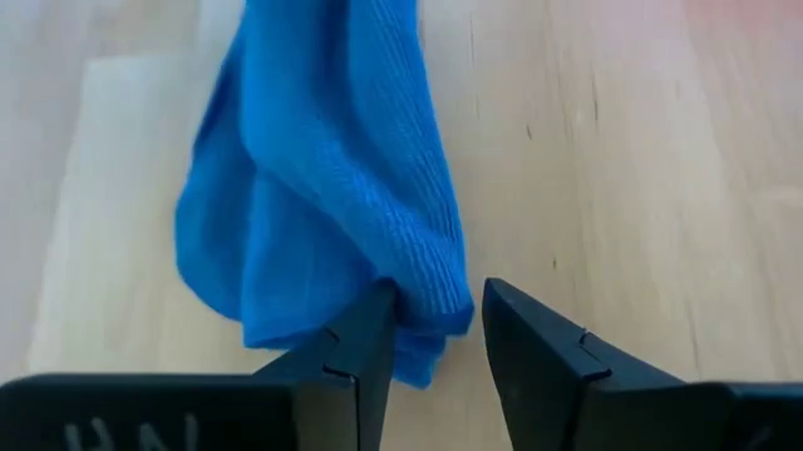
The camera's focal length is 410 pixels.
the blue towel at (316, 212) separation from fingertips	46 mm
